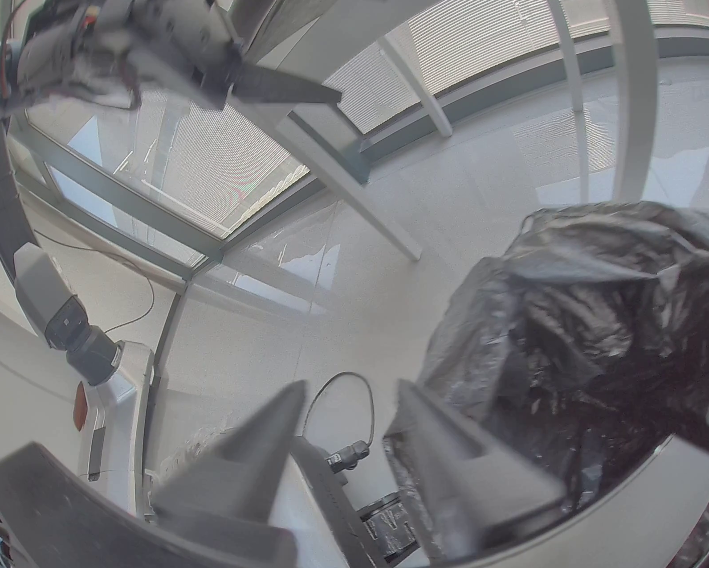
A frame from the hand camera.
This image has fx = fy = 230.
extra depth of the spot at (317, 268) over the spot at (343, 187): 38.6 centimeters
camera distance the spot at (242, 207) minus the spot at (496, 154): 80.3 centimeters
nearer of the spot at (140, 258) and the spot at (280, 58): the spot at (280, 58)
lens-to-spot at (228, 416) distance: 74.1 centimeters
